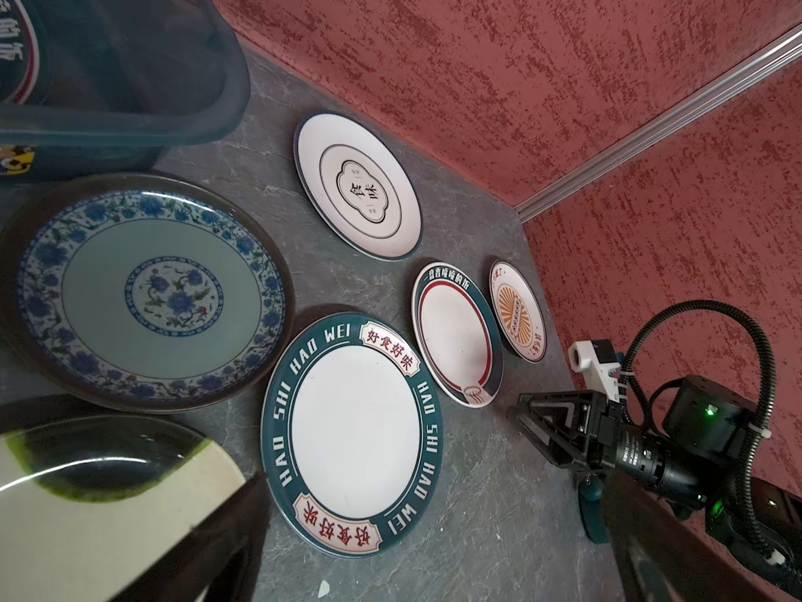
For the fingertips, which is closer: the teal-rimmed plate near <351, 435> or the cream plate near <355, 180>?
Options: the teal-rimmed plate | the cream plate
Answer:
the teal-rimmed plate
